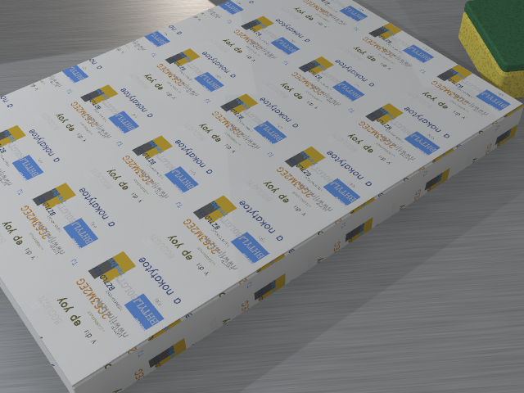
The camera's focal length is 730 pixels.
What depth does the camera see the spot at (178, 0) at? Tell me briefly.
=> Close to 18.5 inches.
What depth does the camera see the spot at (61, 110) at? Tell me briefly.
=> Close to 14.3 inches.
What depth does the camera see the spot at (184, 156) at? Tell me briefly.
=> Close to 13.3 inches.
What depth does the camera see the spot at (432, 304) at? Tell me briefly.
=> Close to 12.0 inches.
